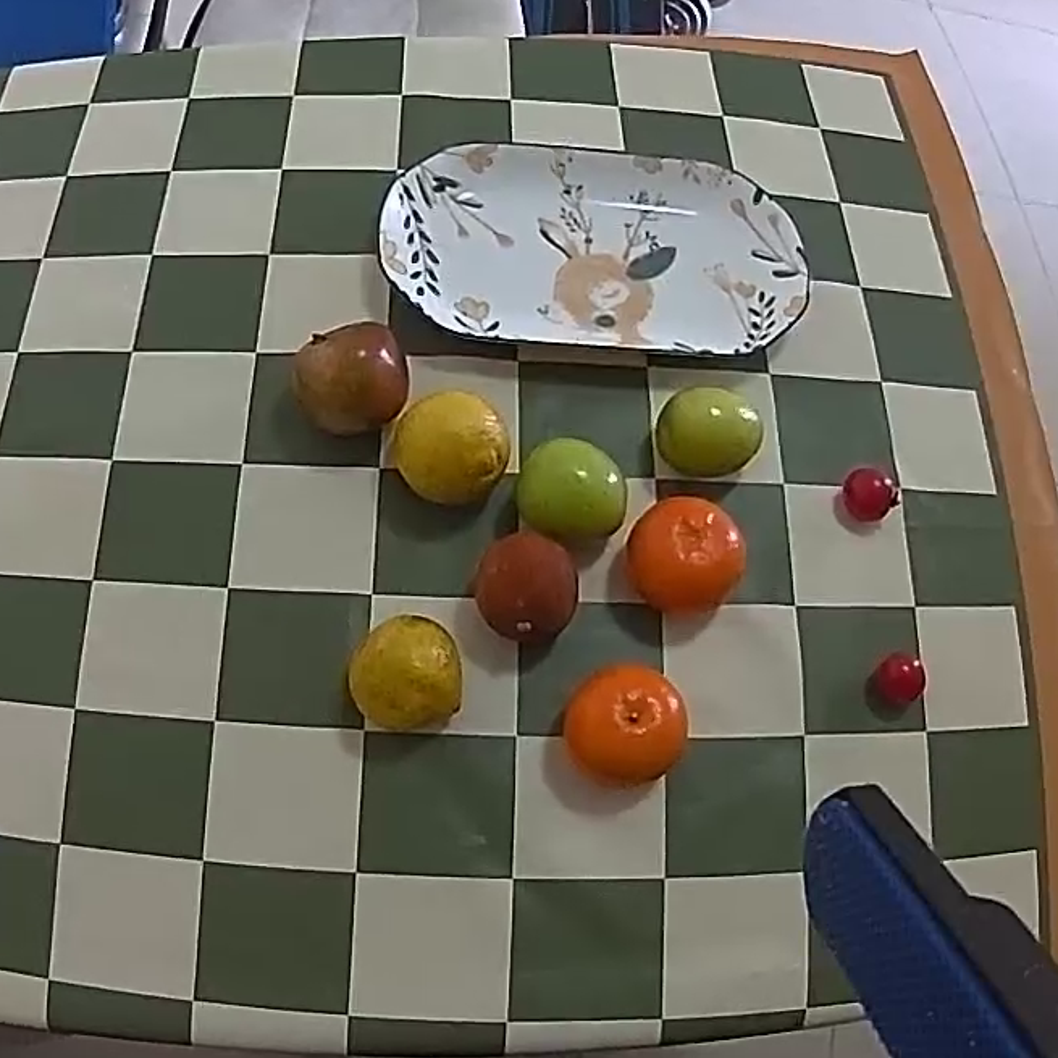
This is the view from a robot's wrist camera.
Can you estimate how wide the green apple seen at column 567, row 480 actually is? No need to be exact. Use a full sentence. A gripper closing on the green apple seen at column 567, row 480 needs an opening of about 6 cm.
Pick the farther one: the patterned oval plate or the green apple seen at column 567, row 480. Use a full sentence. Ranking the patterned oval plate and the green apple seen at column 567, row 480 by depth, the farther comes out as the patterned oval plate.
